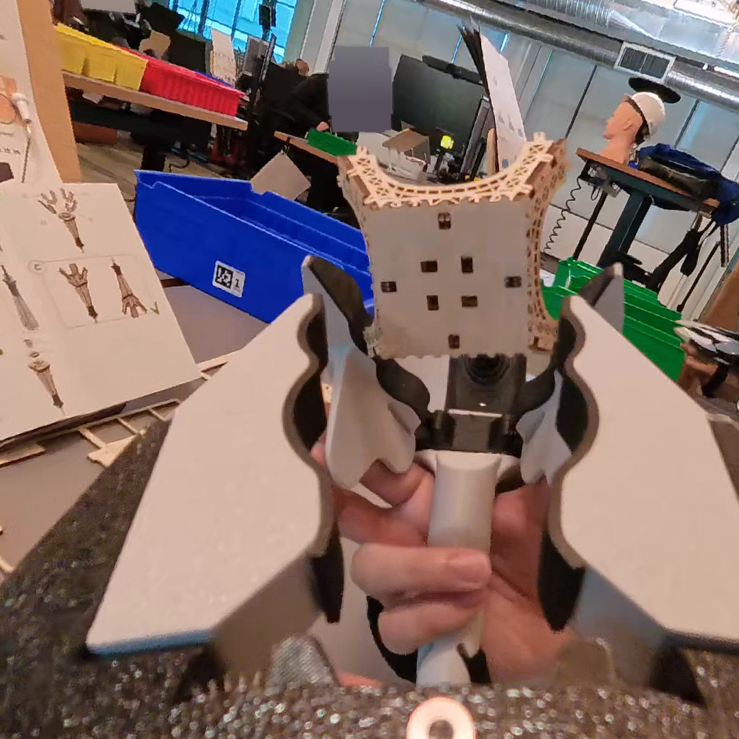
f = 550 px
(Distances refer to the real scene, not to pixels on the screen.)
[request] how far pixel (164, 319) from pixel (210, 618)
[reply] 0.416 meters.
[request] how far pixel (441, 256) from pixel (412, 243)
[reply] 0.009 meters.
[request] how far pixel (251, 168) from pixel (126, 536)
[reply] 4.371 meters.
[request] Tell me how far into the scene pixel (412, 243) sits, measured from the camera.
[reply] 0.155 meters.
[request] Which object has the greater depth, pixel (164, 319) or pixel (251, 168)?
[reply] Pixel (251, 168).
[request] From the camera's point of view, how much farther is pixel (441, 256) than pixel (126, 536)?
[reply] 0.075 meters.
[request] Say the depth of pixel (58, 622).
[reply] 0.069 meters.
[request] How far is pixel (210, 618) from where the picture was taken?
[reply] 0.067 meters.
